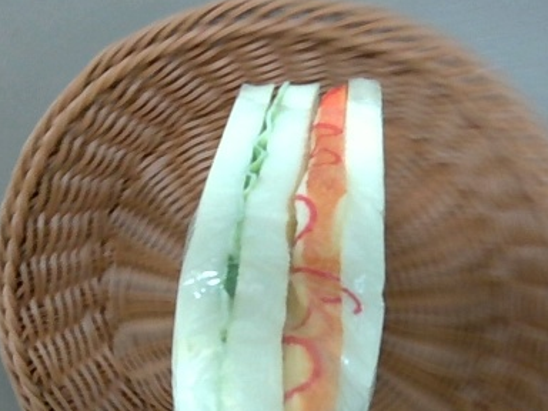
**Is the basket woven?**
Yes, it's woven.

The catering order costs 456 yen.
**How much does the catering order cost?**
The catering order costs 456 yen.

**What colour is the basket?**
The basket is brown.

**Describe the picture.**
A wrapped sandwich with white bread and green and orange fillings lies in a round brown woven basket on a grey surface.

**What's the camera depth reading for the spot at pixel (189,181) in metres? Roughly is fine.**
0.31

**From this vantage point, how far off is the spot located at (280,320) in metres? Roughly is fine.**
0.12

